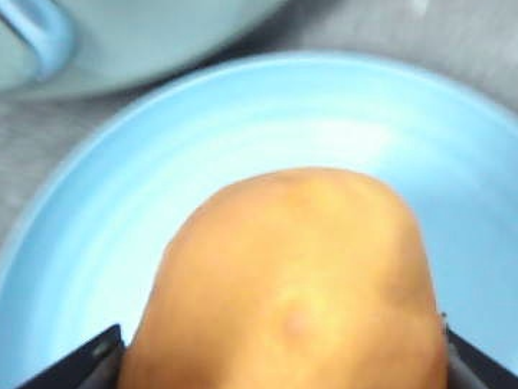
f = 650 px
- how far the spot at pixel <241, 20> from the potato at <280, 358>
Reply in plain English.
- It's about 148 mm.
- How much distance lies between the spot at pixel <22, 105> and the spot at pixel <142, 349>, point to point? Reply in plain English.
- I'd say 175 mm.
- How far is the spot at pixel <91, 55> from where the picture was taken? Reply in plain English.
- 198 mm or so.
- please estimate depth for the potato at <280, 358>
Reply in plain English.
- It's roughly 90 mm from the lens.
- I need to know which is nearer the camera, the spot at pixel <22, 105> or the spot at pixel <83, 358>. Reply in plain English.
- Going with the spot at pixel <83, 358>.
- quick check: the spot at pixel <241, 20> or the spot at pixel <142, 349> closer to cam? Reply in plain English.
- That would be the spot at pixel <142, 349>.
